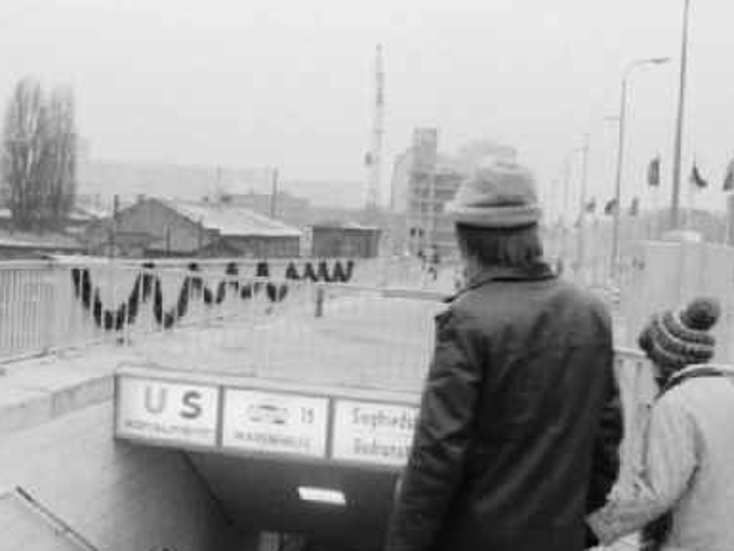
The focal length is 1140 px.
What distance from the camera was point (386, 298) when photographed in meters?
11.4

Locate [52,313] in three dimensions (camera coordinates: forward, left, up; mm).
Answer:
(11689, 3307, -402)

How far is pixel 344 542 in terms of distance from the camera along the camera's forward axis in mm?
20177

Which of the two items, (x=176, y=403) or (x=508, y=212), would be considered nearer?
(x=508, y=212)

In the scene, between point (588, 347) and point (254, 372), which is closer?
point (588, 347)

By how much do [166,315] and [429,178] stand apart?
196ft

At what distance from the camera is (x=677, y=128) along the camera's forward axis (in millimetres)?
30884

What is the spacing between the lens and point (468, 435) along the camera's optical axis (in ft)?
9.22

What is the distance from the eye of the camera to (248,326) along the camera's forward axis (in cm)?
1233

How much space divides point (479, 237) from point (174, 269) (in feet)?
34.3

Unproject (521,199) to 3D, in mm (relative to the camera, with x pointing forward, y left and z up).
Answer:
(2992, -393, 196)

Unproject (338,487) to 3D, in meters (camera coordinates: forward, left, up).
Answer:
(15.19, 0.39, -2.83)

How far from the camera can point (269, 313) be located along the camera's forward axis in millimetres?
12338

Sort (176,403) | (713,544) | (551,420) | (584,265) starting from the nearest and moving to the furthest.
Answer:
(551,420) < (713,544) < (176,403) < (584,265)

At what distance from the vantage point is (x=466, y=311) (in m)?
2.86

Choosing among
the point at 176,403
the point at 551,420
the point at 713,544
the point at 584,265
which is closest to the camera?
the point at 551,420

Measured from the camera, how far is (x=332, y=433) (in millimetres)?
11428

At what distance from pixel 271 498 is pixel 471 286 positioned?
1372 cm

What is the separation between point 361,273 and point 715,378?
29681 mm

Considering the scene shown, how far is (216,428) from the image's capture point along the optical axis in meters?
11.6

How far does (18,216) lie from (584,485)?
61119 millimetres

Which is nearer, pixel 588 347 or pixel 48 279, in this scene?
pixel 588 347

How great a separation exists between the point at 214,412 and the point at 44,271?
230 centimetres
